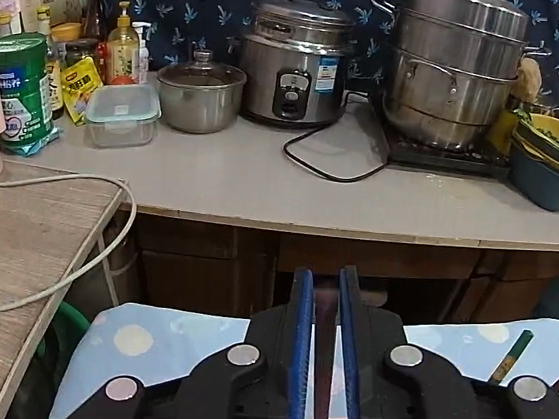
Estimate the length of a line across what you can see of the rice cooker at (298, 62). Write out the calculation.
Real size ≈ 22.3 cm
Opposite edges: (242, 55), (346, 68)
Size in pixels = √((346 − 242)² + (68 − 55)²) = 105 px
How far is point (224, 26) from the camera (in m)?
1.025
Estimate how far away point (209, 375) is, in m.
0.070
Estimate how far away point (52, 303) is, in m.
0.334
